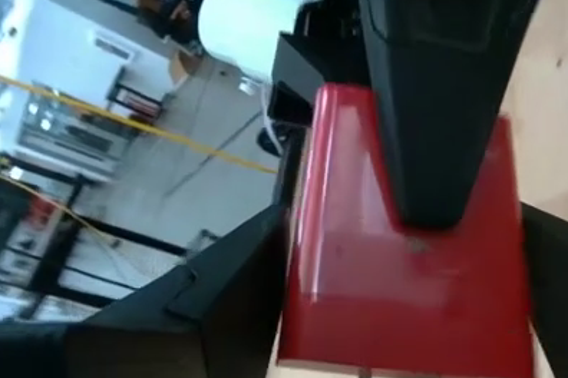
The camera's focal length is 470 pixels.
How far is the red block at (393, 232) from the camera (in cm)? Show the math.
Actual size: about 4.3 cm
Edge pixels: (297, 223), (521, 245)
Apparent size = sqrt((521 - 297)^2 + (245 - 223)^2) = 225 px
Distance = focal length * actual size / apparent size = 470 * 4.3 / 225 = 9.0 cm
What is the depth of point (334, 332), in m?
0.08
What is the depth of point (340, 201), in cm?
8.9
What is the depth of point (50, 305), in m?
2.41
